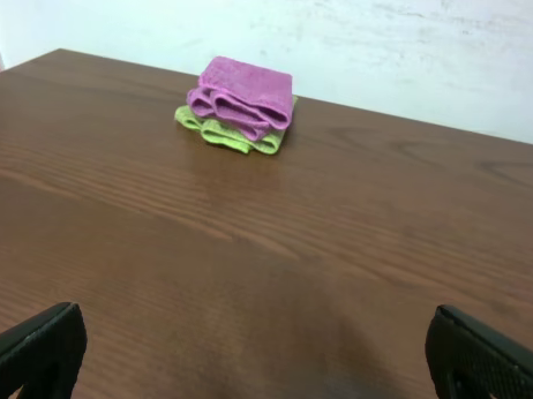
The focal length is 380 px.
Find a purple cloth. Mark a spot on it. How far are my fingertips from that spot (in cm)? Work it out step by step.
Where the fingertips would meet: at (249, 324), depth ≈ 9.5 cm
Purple cloth: at (241, 95), depth ≈ 42.3 cm
Ahead = object depth − fingertip depth = 42.3 − 9.5 = 32.8 cm
Right of the fingertips ≈ -1.2 cm
Down from the fingertips ≈ -14.3 cm
Distance = √(ahead² + right² + down²) = √(32.8² + (-1.2)² + (-14.3)²) = 35.8 cm
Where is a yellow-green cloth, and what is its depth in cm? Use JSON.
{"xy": [218, 133], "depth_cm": 44.2}
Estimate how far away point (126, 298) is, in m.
0.281
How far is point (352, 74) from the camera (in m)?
0.609
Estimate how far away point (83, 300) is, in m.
0.276
